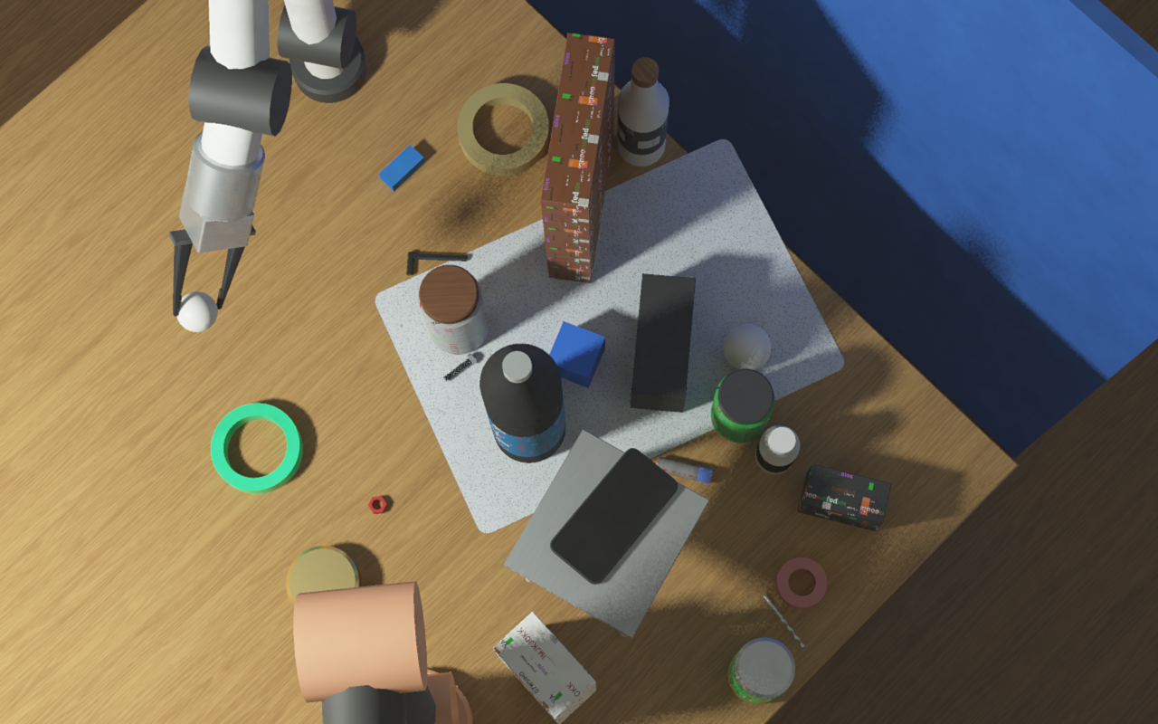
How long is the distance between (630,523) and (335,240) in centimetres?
55.4

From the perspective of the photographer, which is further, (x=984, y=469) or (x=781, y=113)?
(x=781, y=113)

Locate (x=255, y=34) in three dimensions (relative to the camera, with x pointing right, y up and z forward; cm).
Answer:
(-29.9, 30.3, 163.9)

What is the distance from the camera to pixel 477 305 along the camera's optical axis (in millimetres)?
2026

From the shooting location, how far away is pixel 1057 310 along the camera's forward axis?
224.9cm

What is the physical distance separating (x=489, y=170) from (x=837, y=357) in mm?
484

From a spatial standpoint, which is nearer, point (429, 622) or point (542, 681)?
point (542, 681)

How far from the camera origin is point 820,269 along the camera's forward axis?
2864mm

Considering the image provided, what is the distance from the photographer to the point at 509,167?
2.18 m

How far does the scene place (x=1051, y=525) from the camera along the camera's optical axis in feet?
9.12

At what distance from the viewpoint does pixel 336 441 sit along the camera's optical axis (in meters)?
2.13

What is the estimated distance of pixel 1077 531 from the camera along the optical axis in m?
2.78

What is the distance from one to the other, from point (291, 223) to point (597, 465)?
53.6 centimetres

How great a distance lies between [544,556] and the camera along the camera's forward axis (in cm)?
191.7

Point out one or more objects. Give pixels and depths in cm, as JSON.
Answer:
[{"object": "ball", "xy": [197, 311], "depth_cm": 185.0}, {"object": "jar", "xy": [742, 405], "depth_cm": 201.8}]

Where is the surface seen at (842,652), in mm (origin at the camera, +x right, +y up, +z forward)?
(407, -449, 2736)

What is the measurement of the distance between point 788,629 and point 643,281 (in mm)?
441
